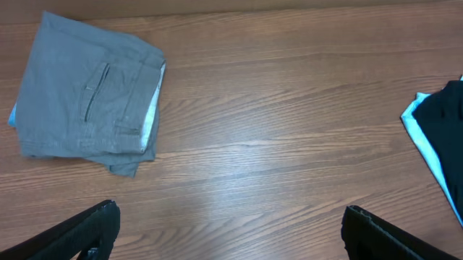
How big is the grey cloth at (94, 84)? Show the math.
True size ≈ 26.9 cm
Edges: (80, 157), (105, 30)
Size in the image = √((105 − 80)² + (157 − 30)²) = 129 px
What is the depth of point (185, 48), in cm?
60.6
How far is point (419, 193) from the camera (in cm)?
55.9
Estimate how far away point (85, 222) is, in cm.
7.4
